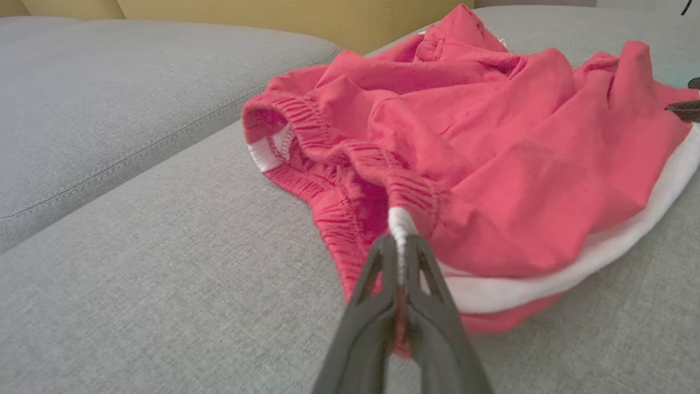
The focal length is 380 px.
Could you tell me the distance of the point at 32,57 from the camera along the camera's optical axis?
837 mm

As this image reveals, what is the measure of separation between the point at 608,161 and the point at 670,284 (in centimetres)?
7.0

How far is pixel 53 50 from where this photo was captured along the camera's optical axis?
842 millimetres

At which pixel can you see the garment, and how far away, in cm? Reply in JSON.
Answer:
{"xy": [493, 134], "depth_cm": 21.3}

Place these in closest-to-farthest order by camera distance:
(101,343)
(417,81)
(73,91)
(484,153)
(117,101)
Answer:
(101,343), (484,153), (417,81), (117,101), (73,91)

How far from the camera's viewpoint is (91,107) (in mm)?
505

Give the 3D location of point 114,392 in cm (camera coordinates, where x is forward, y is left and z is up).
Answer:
(14.6, 8.9, -7.4)

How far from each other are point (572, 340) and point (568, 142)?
0.326 ft

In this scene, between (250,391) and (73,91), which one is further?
(73,91)

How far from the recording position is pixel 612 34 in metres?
0.363

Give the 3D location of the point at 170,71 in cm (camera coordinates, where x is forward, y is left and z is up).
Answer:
(56.3, 24.6, 17.4)

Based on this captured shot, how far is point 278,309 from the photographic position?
160 millimetres

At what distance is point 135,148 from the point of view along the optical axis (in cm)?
45.1

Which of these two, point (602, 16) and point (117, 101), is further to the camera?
point (117, 101)

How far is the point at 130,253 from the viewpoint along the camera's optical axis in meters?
0.216

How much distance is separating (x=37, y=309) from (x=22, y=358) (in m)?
0.032

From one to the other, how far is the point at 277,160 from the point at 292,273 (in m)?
0.081

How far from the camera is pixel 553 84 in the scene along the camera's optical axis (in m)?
0.228
